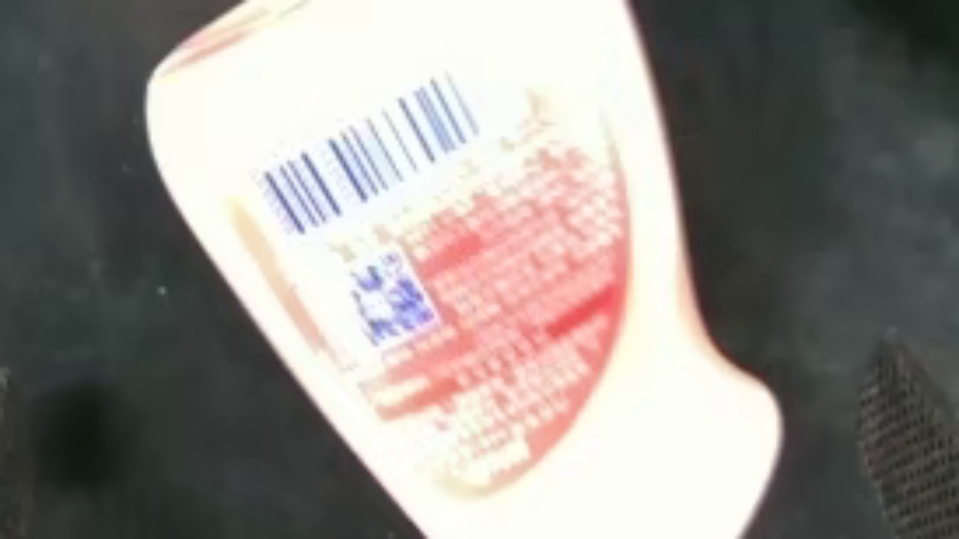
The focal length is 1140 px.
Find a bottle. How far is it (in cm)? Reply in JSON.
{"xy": [411, 141], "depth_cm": 11.2}
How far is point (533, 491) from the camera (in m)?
0.137
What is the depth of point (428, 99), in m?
0.111
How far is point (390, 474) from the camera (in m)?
0.139
